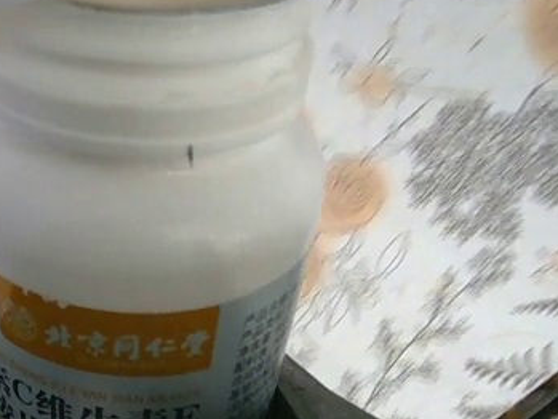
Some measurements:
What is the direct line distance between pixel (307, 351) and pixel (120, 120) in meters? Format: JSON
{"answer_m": 0.24}
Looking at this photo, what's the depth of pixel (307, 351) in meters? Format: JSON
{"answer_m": 0.29}
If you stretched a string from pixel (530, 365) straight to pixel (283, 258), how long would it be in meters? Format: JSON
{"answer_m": 0.25}
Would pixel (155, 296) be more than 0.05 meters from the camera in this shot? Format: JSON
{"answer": true}
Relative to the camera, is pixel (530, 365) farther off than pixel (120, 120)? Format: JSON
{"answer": true}
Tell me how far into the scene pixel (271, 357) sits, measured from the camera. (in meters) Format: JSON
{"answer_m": 0.10}
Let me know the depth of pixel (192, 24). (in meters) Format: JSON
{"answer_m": 0.07}
